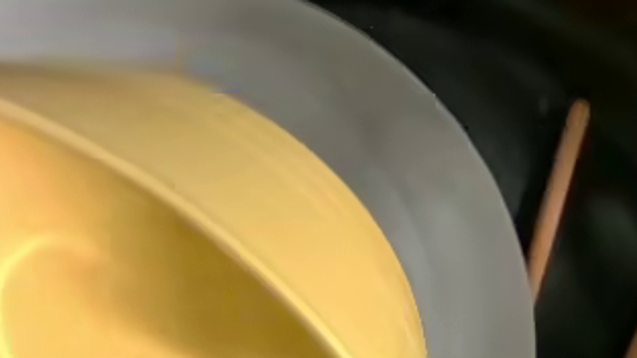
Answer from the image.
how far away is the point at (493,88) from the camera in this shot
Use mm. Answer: 206 millimeters
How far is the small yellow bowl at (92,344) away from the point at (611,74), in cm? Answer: 16.7 centimeters
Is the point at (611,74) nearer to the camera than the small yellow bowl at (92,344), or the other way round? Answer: The small yellow bowl at (92,344)
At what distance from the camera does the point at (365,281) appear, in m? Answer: 0.096 meters
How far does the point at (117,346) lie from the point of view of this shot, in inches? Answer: 5.5 inches
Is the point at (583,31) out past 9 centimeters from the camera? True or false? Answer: True
